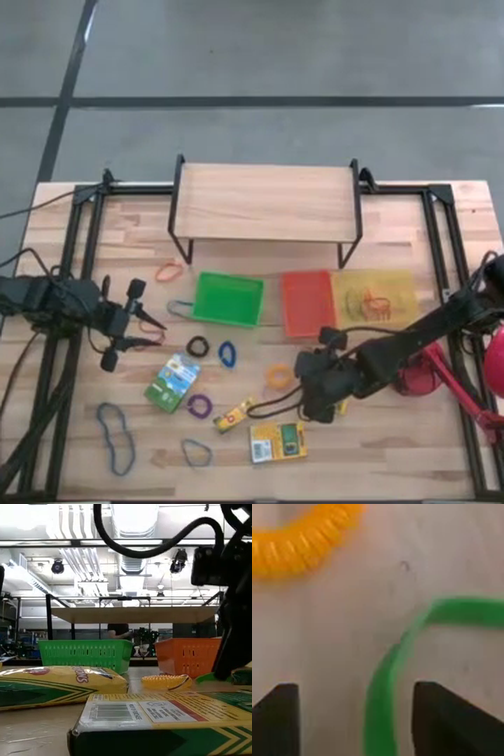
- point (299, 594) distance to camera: 12 centimetres.
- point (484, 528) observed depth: 13 centimetres.
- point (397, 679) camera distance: 12 centimetres.
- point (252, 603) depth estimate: 12 centimetres.
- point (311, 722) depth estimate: 12 centimetres.
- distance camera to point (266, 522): 12 centimetres.
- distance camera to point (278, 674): 12 centimetres.
